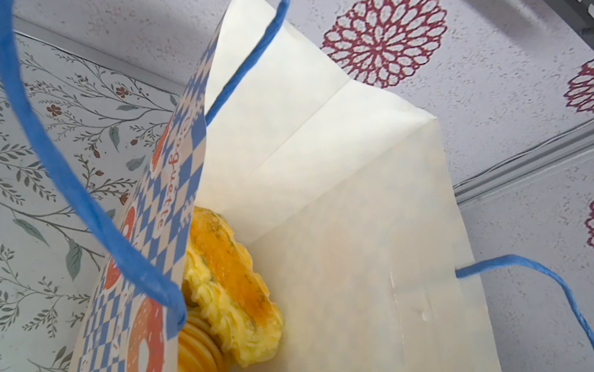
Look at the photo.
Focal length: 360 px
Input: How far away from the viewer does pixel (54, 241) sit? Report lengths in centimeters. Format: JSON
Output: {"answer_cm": 31.6}
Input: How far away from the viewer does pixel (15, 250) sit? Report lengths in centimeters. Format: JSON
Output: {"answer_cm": 29.0}
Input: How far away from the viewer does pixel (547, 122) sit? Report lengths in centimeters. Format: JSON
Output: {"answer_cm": 77.3}
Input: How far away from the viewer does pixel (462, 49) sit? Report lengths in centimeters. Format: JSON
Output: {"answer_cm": 59.4}
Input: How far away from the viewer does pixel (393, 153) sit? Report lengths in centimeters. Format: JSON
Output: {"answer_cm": 27.8}
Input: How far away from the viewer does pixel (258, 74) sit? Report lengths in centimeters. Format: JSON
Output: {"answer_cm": 22.6}
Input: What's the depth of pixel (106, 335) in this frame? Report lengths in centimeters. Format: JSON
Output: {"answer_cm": 17.2}
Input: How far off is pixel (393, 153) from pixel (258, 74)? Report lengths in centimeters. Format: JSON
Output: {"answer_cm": 11.2}
